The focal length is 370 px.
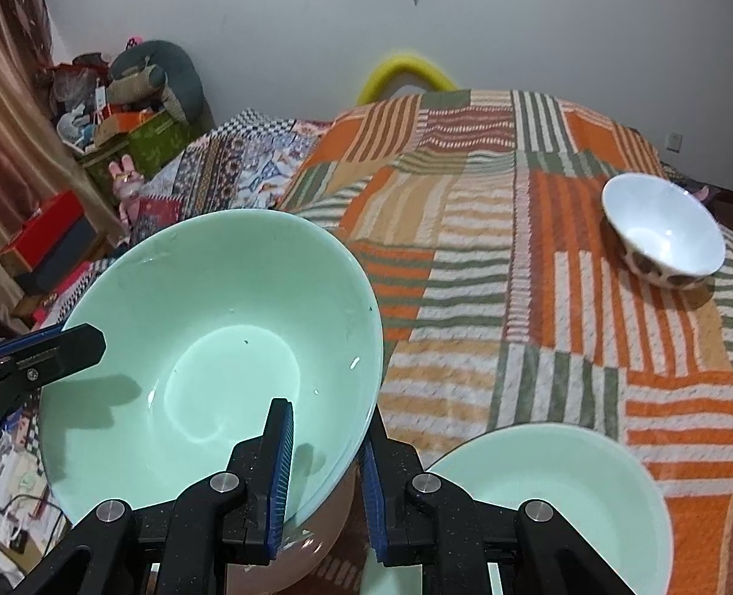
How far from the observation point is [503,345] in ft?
0.843

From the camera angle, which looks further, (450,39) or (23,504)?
(450,39)

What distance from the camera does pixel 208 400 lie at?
5.87 inches

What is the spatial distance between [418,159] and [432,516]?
1.841 ft

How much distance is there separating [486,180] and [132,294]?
0.408 metres

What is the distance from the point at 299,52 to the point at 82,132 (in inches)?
41.53

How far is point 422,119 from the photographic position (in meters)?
0.689

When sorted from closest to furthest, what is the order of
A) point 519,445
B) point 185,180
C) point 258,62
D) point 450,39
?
point 519,445
point 185,180
point 450,39
point 258,62

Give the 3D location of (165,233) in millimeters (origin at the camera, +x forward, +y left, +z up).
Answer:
(154, 93, 31)

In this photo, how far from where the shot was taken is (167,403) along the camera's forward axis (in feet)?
0.490

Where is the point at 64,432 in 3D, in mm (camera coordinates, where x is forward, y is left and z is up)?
(112, 128, -56)

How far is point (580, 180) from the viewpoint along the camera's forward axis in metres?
0.394

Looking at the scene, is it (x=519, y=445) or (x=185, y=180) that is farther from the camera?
(x=185, y=180)

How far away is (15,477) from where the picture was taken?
409 mm

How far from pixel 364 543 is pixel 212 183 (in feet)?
2.948

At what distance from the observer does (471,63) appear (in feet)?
4.021

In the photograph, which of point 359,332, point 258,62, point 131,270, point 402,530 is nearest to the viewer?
point 402,530

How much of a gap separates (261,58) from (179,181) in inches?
33.91

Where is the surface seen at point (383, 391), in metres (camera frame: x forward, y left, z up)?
(0.272, -0.013, -0.069)

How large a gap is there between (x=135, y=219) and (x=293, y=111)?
36.41 inches

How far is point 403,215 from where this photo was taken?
40.7cm

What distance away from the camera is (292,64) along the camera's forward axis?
52.61 inches

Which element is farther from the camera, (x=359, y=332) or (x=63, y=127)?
(x=63, y=127)
